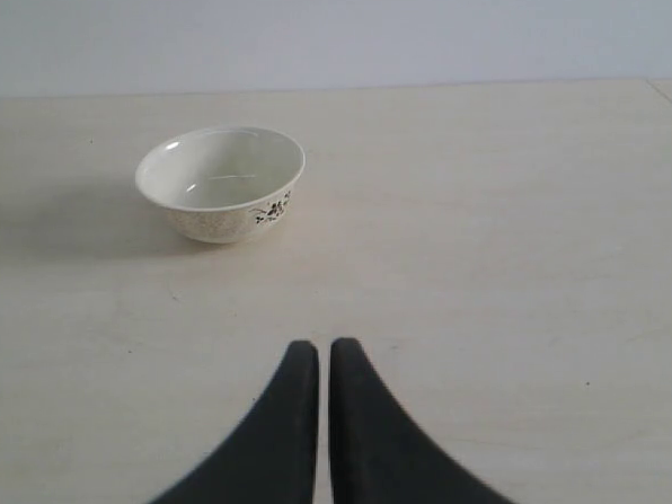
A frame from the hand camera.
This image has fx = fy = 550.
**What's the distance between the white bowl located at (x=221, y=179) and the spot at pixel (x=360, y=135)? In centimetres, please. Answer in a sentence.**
The vector from the white bowl located at (x=221, y=179) to the spot at pixel (x=360, y=135) has a length of 16.7 cm.

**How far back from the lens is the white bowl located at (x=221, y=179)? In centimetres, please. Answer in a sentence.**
The range from the camera to the white bowl located at (x=221, y=179) is 47.0 cm.

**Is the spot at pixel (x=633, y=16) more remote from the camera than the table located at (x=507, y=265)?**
yes

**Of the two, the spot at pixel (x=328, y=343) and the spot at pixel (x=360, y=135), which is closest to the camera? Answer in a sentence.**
Looking at the spot at pixel (x=328, y=343) and the spot at pixel (x=360, y=135), what sits nearer the lens is the spot at pixel (x=328, y=343).

